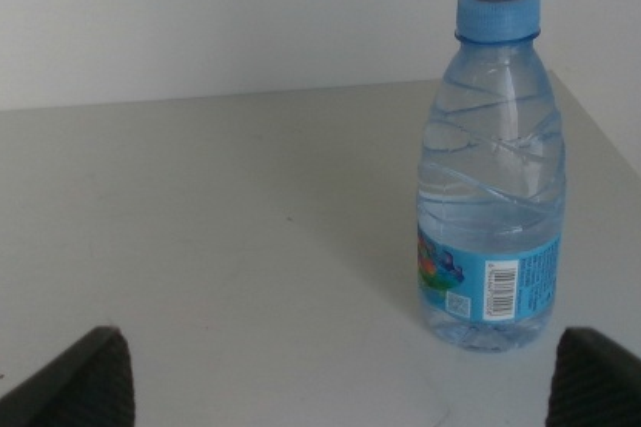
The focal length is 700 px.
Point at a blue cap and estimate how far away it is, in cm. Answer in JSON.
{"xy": [496, 8], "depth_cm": 26.5}
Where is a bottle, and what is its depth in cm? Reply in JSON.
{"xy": [493, 179], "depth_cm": 29.7}
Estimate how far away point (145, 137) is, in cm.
57.8
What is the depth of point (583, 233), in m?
0.424
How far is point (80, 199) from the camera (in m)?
0.498
